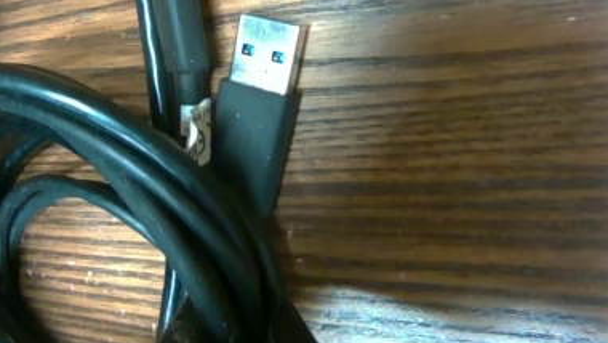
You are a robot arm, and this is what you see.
Prompt: Camera-to-point (7,29) range? Reply in plain English.
Response: Relative to the camera, point (7,29) sits at a depth of 120 millimeters.

Prompt: Camera-to-point (29,220) range? Reply in plain English.
Response: Relative to the camera, point (29,220) sits at a depth of 131 millimeters.

Prompt: Camera-to-point (589,47) range? Reply in plain English.
Response: Relative to the camera, point (589,47) sits at a depth of 84 millimeters.

Prompt: Camera-to-point (247,215) range? Reply in plain English.
Response: Relative to the camera, point (247,215) sits at a depth of 96 millimeters.

Prompt: Camera-to-point (479,329) range? Reply in plain English.
Response: Relative to the camera, point (479,329) sits at a depth of 102 millimeters.

Prompt: Camera-to-point (517,132) range? Reply in plain English.
Response: Relative to the camera, point (517,132) sits at a depth of 90 millimeters.

